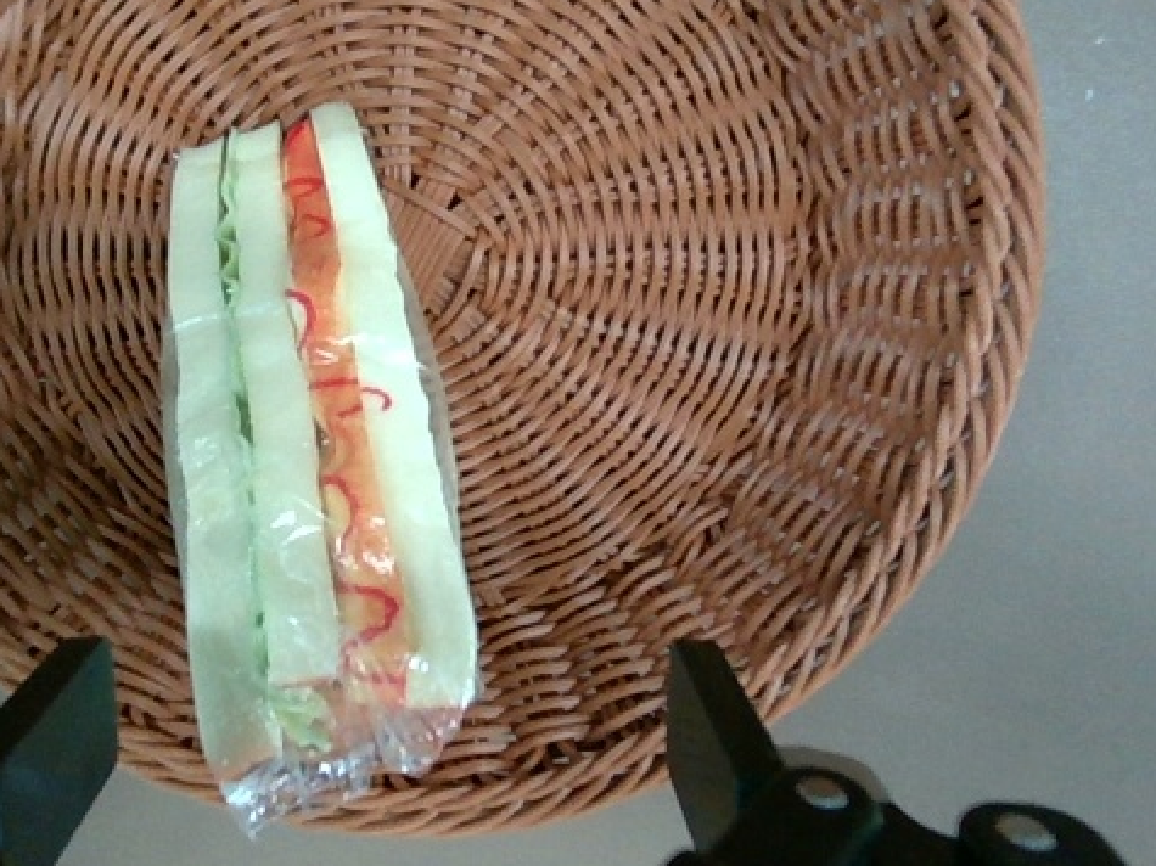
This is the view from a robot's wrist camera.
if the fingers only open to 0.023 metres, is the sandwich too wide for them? Yes.
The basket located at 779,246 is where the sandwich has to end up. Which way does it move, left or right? right
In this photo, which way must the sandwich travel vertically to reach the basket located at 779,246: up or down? up
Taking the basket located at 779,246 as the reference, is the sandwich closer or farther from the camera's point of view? closer
